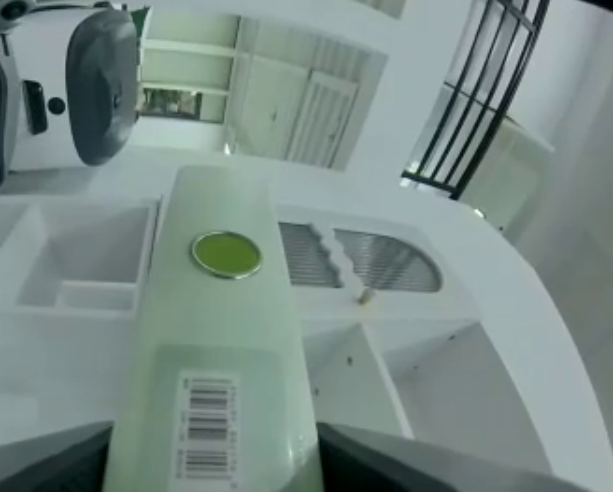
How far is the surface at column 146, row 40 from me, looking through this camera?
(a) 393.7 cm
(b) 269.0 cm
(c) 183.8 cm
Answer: (a) 393.7 cm
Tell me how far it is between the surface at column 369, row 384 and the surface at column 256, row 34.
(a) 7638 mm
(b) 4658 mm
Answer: (b) 4658 mm
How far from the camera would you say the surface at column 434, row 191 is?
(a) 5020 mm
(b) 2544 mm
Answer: (b) 2544 mm
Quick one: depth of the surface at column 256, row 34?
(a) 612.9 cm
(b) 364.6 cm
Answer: (b) 364.6 cm
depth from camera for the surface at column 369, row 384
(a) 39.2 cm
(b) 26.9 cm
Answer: (a) 39.2 cm
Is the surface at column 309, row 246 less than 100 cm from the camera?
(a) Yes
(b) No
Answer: (a) Yes
